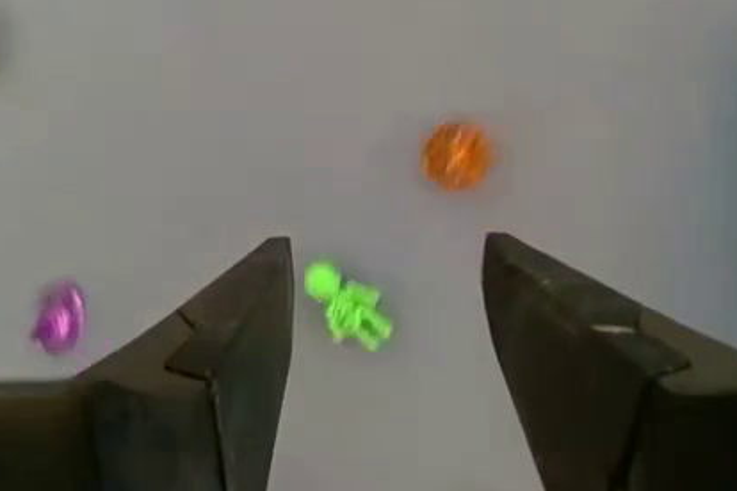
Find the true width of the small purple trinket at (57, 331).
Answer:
Around 0.6 in
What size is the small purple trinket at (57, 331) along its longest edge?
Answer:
Around 1.0 in
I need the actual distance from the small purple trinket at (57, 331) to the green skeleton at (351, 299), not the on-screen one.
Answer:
Around 4.0 in
